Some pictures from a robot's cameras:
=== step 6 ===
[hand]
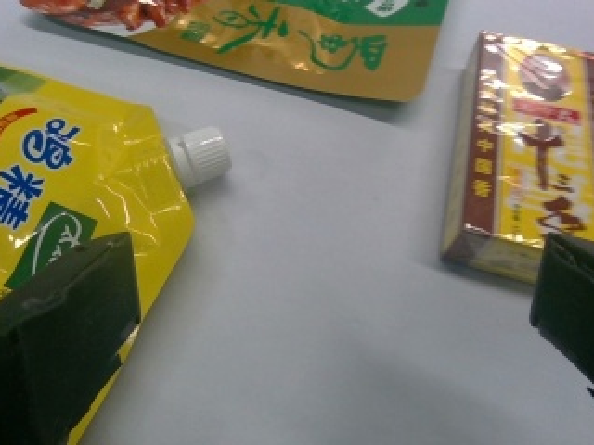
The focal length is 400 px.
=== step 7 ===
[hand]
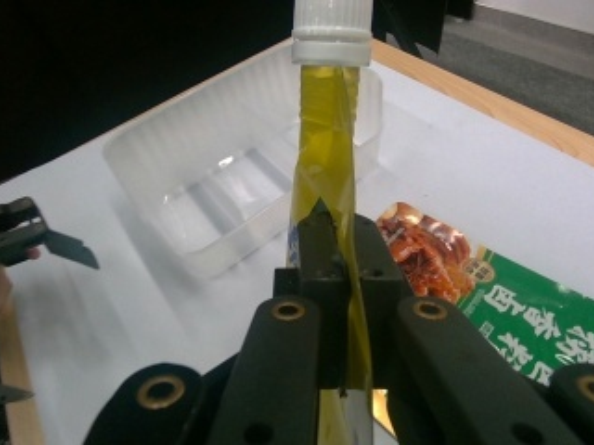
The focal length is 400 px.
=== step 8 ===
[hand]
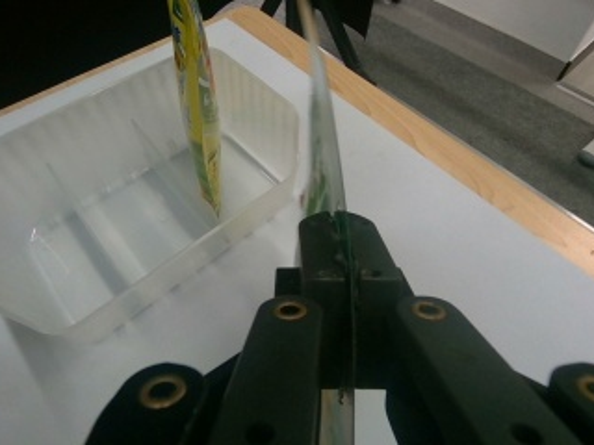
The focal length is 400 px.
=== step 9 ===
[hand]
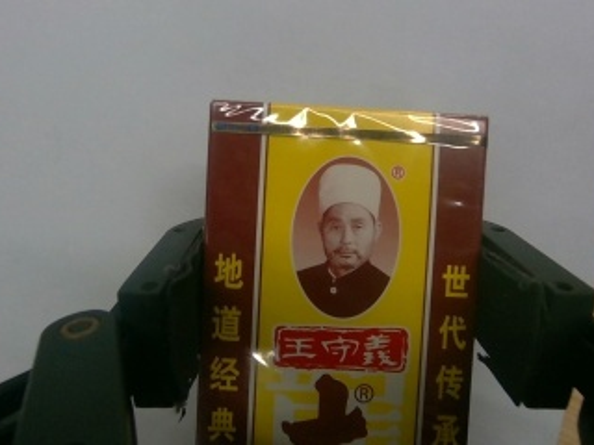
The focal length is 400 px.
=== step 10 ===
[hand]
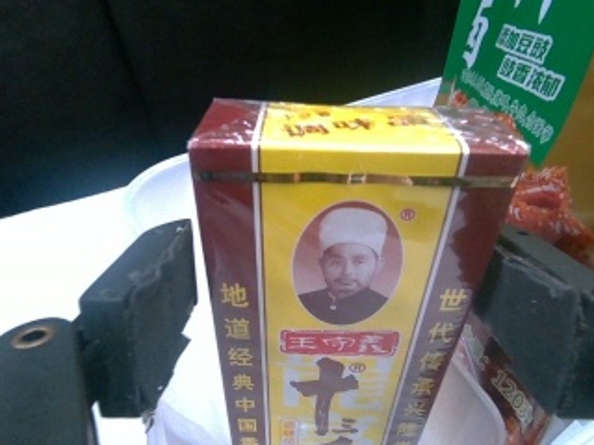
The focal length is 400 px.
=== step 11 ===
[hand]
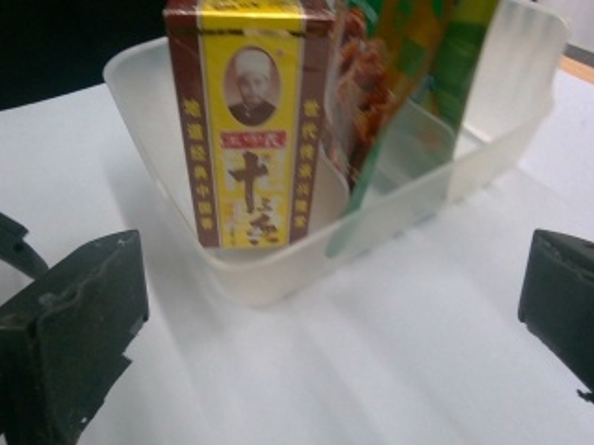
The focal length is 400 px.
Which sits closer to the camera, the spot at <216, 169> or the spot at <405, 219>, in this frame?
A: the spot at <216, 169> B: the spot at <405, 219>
A: the spot at <216, 169>
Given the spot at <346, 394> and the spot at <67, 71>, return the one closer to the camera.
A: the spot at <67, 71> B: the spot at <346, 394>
B: the spot at <346, 394>
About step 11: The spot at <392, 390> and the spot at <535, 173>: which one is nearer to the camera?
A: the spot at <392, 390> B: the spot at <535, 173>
A: the spot at <392, 390>
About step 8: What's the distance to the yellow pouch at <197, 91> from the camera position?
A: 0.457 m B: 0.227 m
B: 0.227 m
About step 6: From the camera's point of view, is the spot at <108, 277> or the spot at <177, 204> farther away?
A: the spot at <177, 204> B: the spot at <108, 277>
A: the spot at <177, 204>
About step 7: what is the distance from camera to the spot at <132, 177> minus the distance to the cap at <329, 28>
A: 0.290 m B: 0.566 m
A: 0.290 m
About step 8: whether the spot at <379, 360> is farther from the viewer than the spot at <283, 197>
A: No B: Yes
A: No
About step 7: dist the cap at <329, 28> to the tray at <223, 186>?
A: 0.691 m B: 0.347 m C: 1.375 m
B: 0.347 m
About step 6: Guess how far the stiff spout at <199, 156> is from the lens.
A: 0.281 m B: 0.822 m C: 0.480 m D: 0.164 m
D: 0.164 m
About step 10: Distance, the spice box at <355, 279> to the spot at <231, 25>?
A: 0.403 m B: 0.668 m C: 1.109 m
C: 1.109 m
